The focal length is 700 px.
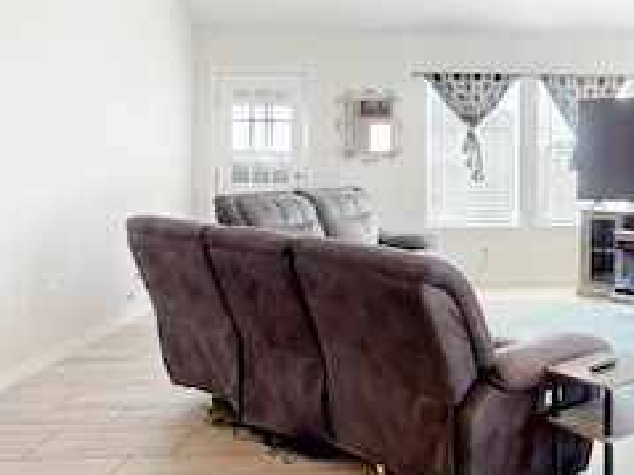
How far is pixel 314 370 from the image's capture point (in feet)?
10.2

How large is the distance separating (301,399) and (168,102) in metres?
3.83

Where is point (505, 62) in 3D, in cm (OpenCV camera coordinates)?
(185, -171, 647)

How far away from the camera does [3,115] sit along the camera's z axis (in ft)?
13.5

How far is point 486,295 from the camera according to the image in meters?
6.35

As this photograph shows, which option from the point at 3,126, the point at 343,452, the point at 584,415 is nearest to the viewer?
the point at 584,415

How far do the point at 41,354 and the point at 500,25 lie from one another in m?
4.59

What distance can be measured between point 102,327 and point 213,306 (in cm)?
218

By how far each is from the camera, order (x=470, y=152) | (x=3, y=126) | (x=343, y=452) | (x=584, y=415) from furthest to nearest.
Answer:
(x=470, y=152)
(x=3, y=126)
(x=343, y=452)
(x=584, y=415)

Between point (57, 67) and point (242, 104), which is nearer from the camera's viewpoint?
point (57, 67)

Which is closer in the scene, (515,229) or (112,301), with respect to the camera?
(112,301)

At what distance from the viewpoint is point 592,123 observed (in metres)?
5.93

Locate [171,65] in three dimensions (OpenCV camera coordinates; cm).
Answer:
(-122, -154, 631)

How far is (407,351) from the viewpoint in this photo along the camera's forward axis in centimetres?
259

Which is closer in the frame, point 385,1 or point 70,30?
point 70,30

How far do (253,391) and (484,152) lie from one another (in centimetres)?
407

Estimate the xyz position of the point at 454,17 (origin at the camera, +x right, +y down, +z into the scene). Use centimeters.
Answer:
(131, -209, 630)

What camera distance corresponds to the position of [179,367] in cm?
388

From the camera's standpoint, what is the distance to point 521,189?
6.65 metres

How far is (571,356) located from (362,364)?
809 millimetres

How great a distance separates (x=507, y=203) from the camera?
6722 mm

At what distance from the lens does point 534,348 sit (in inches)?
102

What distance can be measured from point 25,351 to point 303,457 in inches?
79.7
